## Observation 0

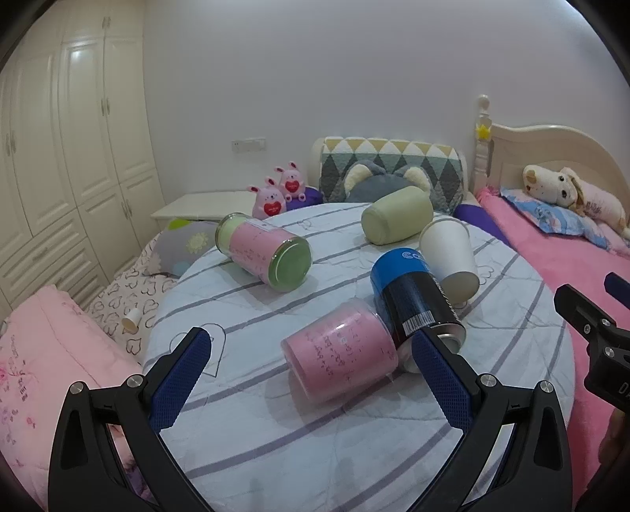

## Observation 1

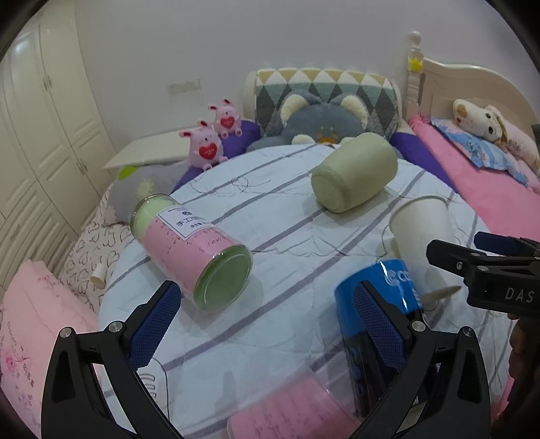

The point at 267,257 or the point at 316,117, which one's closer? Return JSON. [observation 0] {"result": "point at 267,257"}
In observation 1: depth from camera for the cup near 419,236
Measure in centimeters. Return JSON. {"result_cm": 14.3}
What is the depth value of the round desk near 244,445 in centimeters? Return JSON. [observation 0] {"result_cm": 13.1}
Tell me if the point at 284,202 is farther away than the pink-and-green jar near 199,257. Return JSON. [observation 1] {"result": true}
